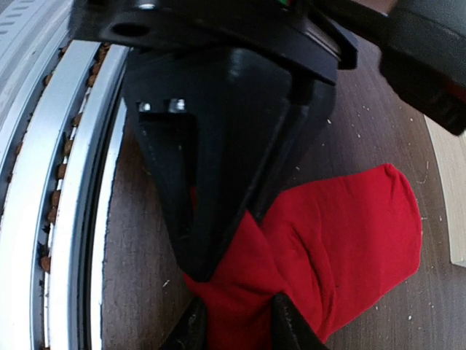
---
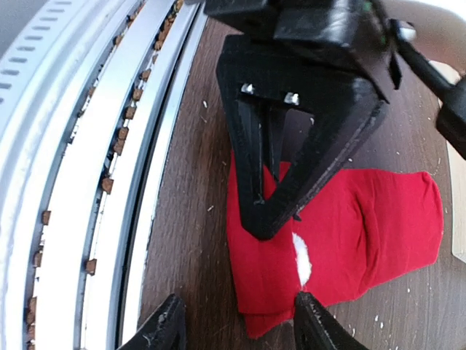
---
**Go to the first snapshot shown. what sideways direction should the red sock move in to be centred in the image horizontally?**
Left.

